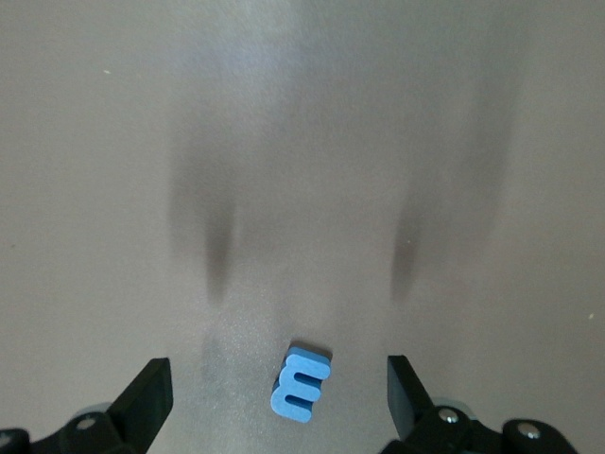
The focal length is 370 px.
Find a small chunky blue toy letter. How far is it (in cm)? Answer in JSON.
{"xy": [297, 388], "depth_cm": 18.9}
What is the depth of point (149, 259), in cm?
18.8
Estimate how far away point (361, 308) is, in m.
0.192
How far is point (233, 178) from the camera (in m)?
0.179
